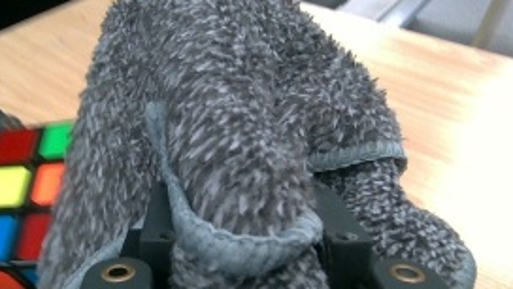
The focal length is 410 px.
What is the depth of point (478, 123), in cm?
33.5
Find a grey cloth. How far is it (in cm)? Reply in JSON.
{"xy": [231, 146], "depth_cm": 7.4}
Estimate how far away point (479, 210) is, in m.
0.27
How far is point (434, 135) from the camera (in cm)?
32.6
